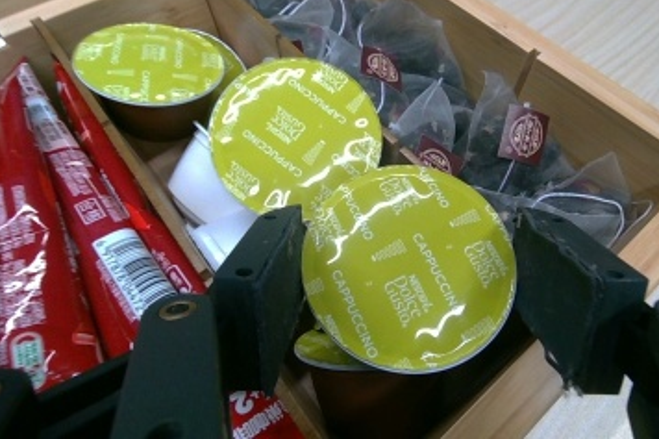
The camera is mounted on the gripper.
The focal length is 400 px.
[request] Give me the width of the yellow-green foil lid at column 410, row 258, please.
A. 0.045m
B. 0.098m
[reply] A. 0.045m
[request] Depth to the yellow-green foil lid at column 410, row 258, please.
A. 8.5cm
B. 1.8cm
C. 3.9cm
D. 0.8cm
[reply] A. 8.5cm
